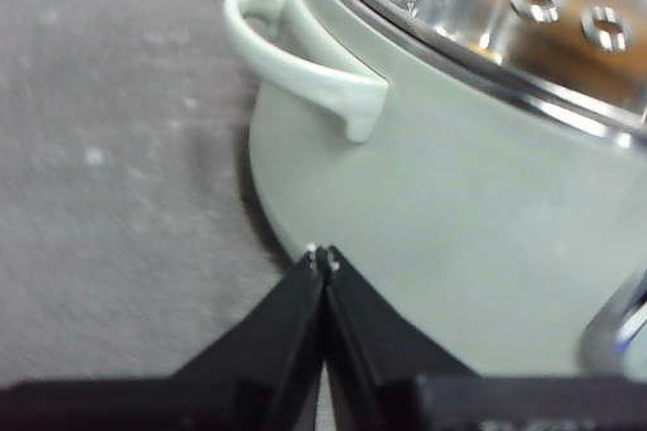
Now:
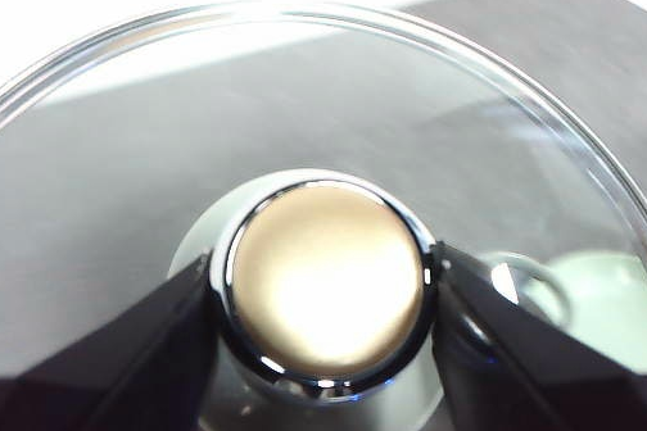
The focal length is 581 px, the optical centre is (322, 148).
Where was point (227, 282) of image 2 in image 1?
moved
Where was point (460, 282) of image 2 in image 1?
on the gripper
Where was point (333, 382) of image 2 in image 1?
out of view
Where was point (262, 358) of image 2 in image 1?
moved
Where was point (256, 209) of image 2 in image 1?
moved
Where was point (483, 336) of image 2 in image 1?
on the gripper
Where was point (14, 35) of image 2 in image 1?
out of view
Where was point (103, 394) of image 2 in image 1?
on the gripper
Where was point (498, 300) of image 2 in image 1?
on the gripper
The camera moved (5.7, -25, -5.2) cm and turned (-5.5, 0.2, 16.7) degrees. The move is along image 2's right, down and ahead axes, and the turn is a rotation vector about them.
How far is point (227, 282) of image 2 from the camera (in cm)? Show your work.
Match in image 1: it moved, so can't triangulate
Estimated depth: about 10.3 cm
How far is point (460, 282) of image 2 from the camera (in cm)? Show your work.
Match in image 1: it moves with the camera, so can't triangulate
Estimated depth: about 10.8 cm
